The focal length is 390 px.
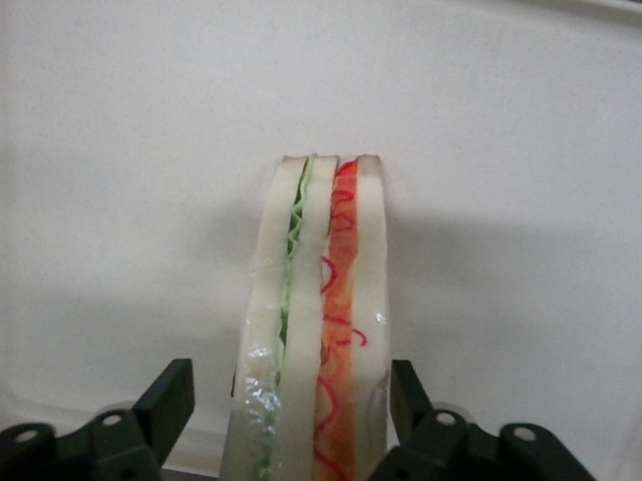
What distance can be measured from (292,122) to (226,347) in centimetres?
12.2

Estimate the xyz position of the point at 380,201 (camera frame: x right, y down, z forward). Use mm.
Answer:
(24, -18, 163)

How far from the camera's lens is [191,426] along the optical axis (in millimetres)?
223

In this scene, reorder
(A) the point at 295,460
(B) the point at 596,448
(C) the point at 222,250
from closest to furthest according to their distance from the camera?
(A) the point at 295,460 → (C) the point at 222,250 → (B) the point at 596,448

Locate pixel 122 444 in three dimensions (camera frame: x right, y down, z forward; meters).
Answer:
(-0.051, 0.050, 0.097)

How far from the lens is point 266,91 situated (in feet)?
0.584

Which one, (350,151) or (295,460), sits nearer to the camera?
(295,460)

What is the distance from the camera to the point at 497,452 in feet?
0.329

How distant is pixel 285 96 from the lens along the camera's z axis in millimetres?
179

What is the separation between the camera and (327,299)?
13.7 centimetres

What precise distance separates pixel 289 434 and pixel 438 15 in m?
0.177

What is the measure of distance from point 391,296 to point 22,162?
19.3cm

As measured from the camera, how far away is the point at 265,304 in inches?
5.33

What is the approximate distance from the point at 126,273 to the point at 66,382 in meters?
0.077

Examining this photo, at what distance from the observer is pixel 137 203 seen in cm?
19.2

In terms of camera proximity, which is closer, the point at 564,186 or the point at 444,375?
the point at 564,186

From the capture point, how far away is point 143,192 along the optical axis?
0.190 m

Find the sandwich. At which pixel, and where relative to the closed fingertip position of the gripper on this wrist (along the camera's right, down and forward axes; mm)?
[339, 331], offset (17, -24, -32)
